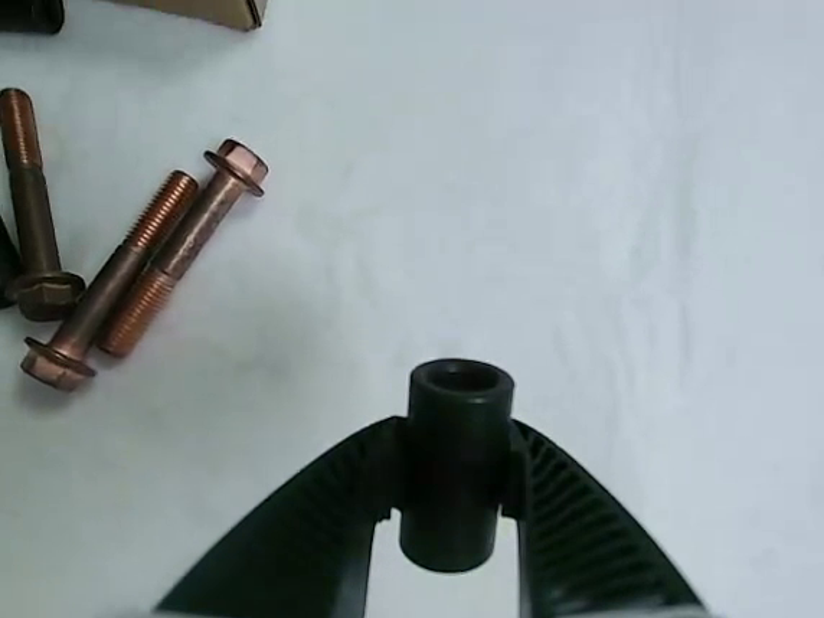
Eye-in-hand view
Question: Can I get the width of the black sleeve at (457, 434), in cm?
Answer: approximately 2.2 centimetres

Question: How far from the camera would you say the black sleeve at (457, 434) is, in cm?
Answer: approximately 12.2 centimetres

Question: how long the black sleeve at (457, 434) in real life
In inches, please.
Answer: approximately 1.7 inches

